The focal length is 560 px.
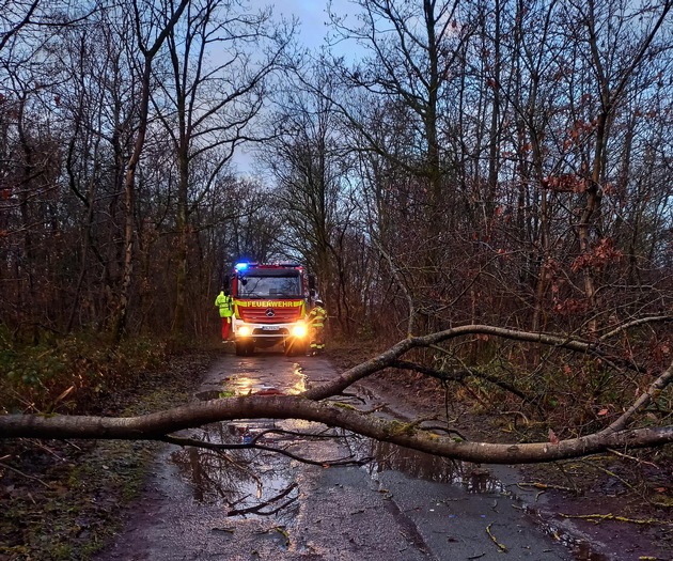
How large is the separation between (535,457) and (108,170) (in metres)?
15.8

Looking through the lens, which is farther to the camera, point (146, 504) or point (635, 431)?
point (146, 504)

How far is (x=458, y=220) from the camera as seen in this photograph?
1101 cm

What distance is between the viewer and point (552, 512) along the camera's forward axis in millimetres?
4766

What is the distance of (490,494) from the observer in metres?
5.23

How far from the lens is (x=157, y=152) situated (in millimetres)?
16688

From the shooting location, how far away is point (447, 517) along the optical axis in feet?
15.3

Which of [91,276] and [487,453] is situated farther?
[91,276]

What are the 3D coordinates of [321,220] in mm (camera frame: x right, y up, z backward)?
(-710, 2741, -25547)

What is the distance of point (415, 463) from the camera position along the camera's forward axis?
20.3ft

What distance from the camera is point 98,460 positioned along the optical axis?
19.6ft

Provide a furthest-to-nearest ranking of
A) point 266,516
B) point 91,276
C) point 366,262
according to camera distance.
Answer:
1. point 366,262
2. point 91,276
3. point 266,516

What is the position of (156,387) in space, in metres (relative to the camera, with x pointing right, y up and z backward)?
(-3.54, -2.10, -10.95)

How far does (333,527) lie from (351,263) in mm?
22739

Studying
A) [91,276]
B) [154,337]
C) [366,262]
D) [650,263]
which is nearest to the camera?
[650,263]

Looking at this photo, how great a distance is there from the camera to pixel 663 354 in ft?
18.2

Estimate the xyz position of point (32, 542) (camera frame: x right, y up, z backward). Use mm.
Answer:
(-2141, -1844, -3928)

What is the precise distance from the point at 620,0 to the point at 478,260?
419 centimetres

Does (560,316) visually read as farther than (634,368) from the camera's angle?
Yes

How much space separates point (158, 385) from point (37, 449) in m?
5.65

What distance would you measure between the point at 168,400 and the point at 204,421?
6643 mm

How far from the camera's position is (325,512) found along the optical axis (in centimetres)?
474

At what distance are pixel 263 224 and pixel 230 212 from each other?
9.96 metres
